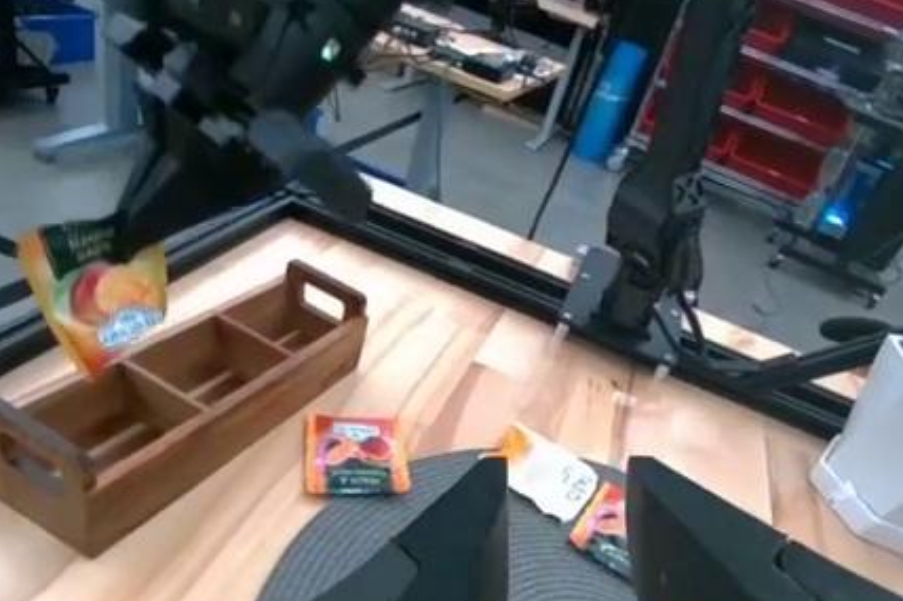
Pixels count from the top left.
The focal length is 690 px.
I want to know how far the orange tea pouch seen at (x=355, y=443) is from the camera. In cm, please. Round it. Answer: 47 cm.
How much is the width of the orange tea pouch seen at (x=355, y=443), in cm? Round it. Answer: 7 cm.
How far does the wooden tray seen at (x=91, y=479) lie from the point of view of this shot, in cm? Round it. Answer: 32 cm.
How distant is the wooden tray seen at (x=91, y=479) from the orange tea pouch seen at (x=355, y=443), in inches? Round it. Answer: 7 in.
